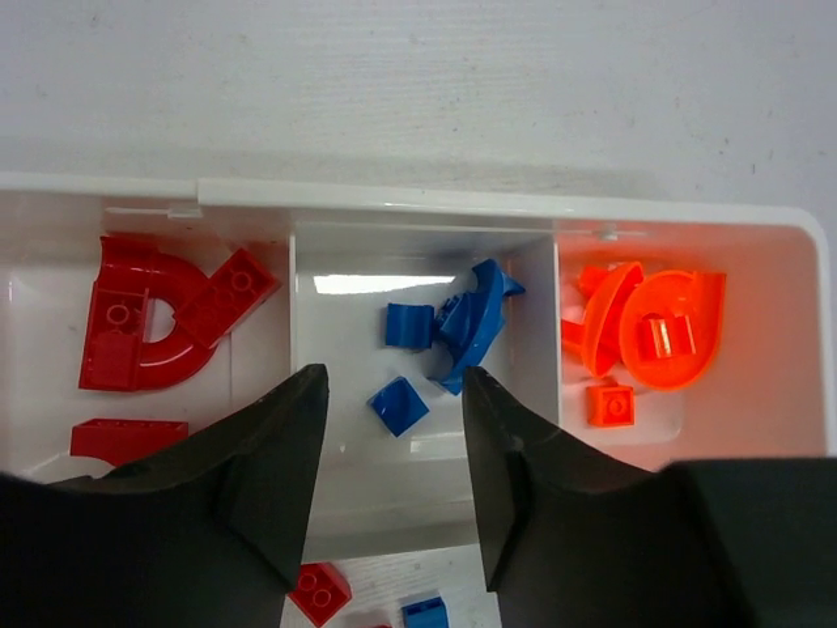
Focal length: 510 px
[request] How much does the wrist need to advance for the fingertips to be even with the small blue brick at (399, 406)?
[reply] 1.3 centimetres or so.
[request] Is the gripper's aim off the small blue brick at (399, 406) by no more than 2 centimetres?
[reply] no
